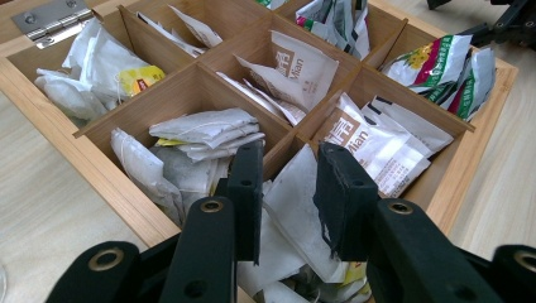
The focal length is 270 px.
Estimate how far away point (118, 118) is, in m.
0.131
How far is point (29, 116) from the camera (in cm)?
12.3
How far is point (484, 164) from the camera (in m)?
0.229
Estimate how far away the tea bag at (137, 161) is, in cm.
12.7
